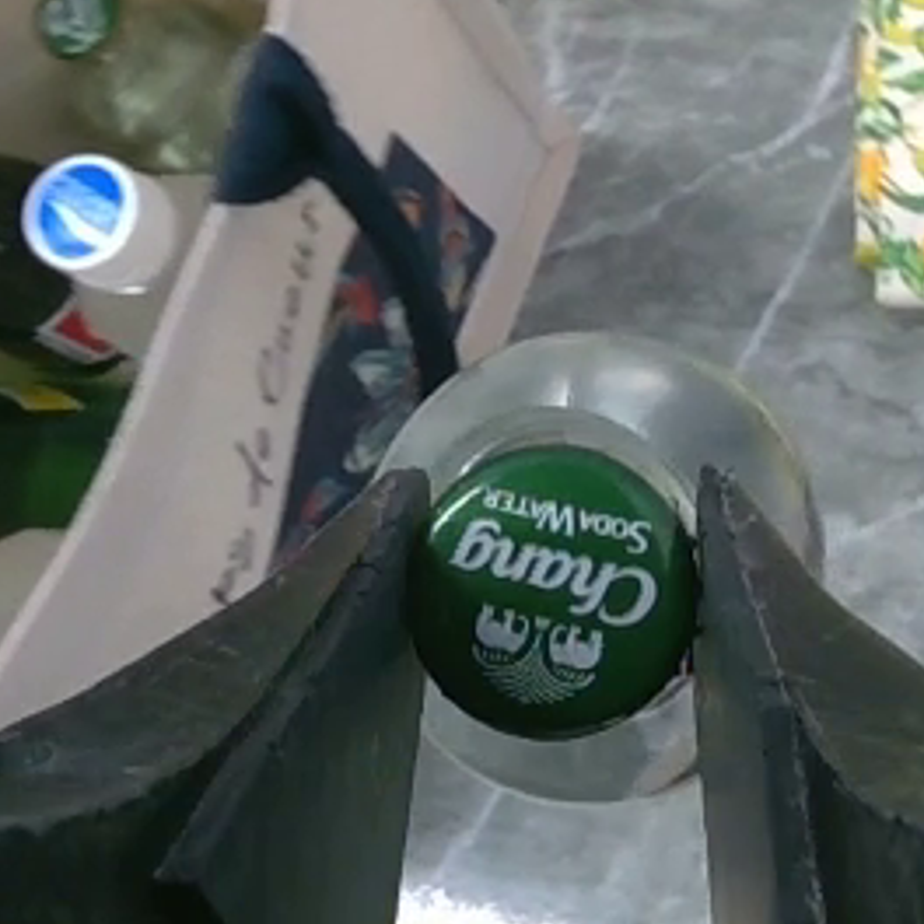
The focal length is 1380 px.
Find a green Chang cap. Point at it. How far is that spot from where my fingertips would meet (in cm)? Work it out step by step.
Where the fingertips would meet: pixel (558, 502), depth ≈ 14.9 cm
Green Chang cap: pixel (554, 575), depth ≈ 11.0 cm
Forward = object depth - fingertip depth = 11.0 - 14.9 = -3.9 cm
Right of the fingertips ≈ 0.1 cm
Down from the fingertips ≈ 0.1 cm
Total distance = sqrt(forward^2 + right^2 + down^2) = sqrt((-3.9)^2 + 0.1^2 + 0.1^2) = 3.9 cm
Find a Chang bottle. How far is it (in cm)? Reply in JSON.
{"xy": [561, 453], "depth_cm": 12.6}
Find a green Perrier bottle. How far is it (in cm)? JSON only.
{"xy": [1, 460], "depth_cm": 41.0}
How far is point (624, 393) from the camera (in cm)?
16.4
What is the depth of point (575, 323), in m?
0.52
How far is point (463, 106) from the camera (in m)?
0.42
